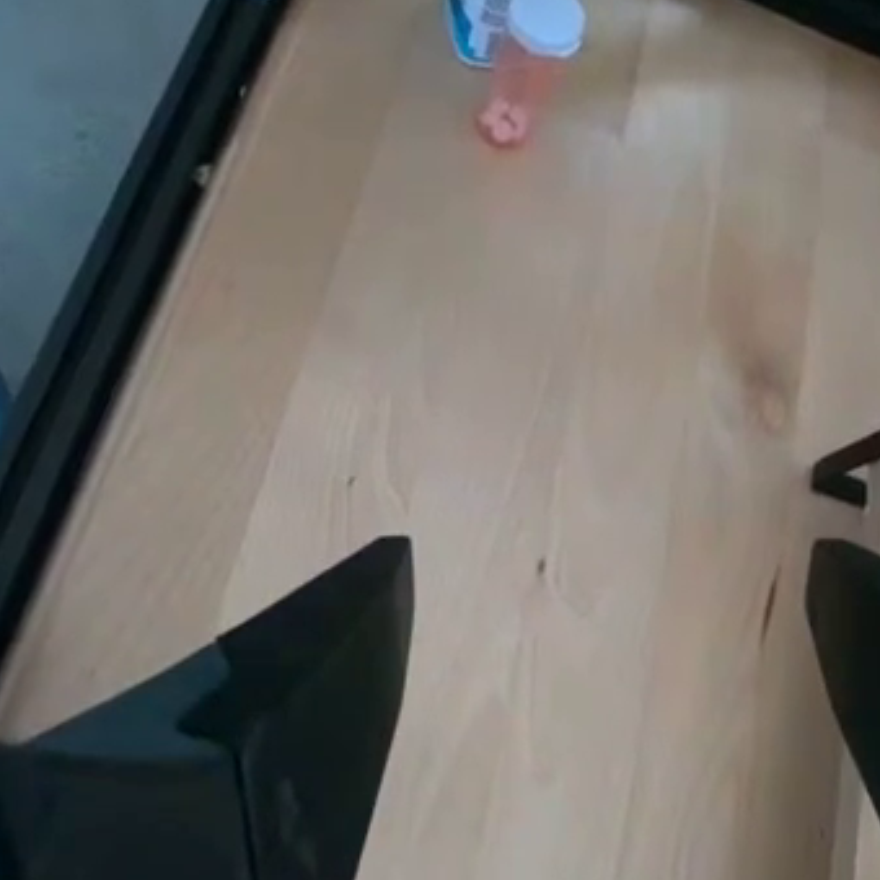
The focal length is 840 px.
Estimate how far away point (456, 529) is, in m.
0.284
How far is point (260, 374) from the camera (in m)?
0.283
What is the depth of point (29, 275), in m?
1.064
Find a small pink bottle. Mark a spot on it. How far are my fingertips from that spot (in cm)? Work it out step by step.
Where the fingertips would meet: at (607, 589), depth ≈ 10.9 cm
Small pink bottle: at (539, 45), depth ≈ 28.4 cm
Forward = object depth − fingertip depth = 28.4 − 10.9 = 17.5 cm
Right of the fingertips ≈ -0.6 cm
Down from the fingertips ≈ -15.5 cm
Distance = √(forward² + right² + down²) = √(17.5² + (-0.6)² + (-15.5)²) = 23.4 cm
